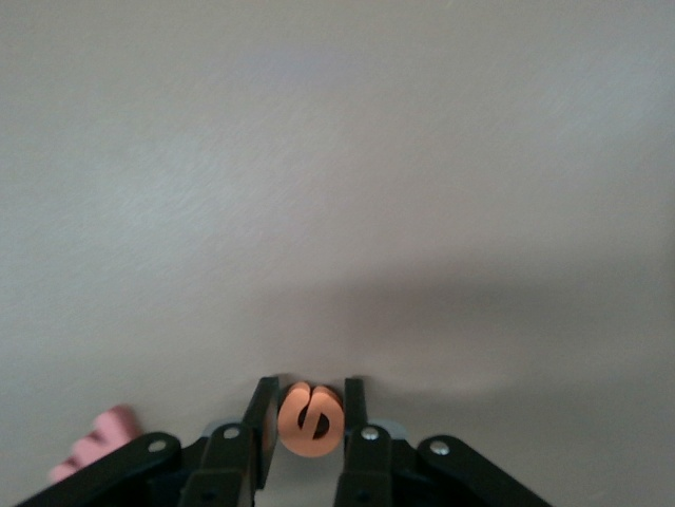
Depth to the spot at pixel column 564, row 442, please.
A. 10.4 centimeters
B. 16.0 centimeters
B
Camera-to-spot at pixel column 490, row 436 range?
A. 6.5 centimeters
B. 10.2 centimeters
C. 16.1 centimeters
C
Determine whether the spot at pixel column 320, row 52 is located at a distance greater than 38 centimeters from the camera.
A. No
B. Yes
A
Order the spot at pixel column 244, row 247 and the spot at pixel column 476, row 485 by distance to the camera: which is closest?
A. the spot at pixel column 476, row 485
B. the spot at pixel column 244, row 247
A
